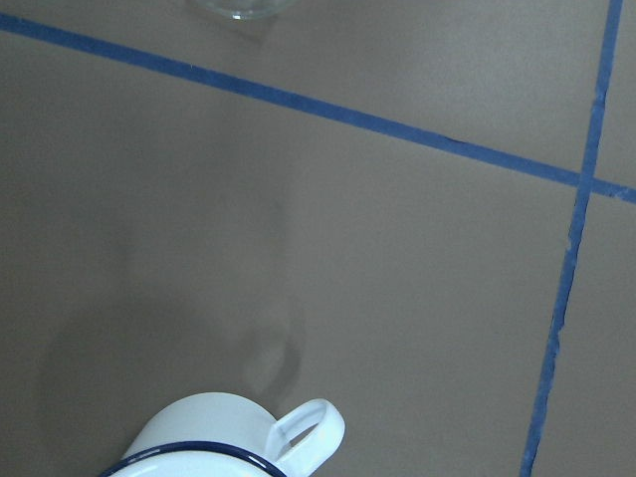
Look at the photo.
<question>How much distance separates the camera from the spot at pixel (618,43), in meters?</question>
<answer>Approximately 0.321 meters.</answer>
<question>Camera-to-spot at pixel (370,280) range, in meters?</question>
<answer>It's about 0.292 meters away.</answer>
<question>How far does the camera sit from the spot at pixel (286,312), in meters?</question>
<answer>0.285 meters.</answer>
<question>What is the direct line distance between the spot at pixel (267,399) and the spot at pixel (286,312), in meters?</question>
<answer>The distance is about 0.054 meters.</answer>
